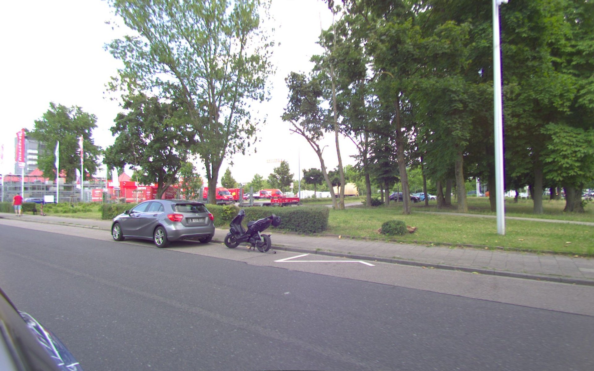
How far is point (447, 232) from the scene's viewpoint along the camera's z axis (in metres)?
10.1

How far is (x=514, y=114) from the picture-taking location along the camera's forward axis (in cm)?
1699

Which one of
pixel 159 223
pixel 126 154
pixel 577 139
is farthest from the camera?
pixel 126 154

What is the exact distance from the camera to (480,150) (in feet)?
62.6

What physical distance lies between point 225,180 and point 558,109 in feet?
161

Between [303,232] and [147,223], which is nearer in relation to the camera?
[147,223]

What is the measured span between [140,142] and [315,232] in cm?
2234

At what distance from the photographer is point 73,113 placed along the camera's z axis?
7010 centimetres

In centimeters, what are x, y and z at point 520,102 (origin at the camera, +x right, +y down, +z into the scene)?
(1038, -363, 1403)

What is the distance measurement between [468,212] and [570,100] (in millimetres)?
7028

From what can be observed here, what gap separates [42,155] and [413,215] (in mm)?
78434

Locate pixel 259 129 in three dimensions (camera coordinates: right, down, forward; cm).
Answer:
(-308, -495, 2860)

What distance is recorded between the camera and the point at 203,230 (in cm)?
960

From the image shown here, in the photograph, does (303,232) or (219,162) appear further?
(219,162)

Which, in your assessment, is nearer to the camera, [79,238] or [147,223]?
[147,223]

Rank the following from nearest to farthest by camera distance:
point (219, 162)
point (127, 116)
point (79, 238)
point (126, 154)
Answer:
point (79, 238)
point (219, 162)
point (126, 154)
point (127, 116)

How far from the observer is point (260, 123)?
28.7 metres

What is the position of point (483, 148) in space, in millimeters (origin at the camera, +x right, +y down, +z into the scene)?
(11714, -2151, 18892)

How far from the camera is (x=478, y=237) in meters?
8.92

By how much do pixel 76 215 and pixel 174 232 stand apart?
21687mm

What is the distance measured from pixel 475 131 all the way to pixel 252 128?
16748 millimetres

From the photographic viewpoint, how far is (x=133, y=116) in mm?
26581

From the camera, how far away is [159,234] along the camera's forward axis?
9.12 m
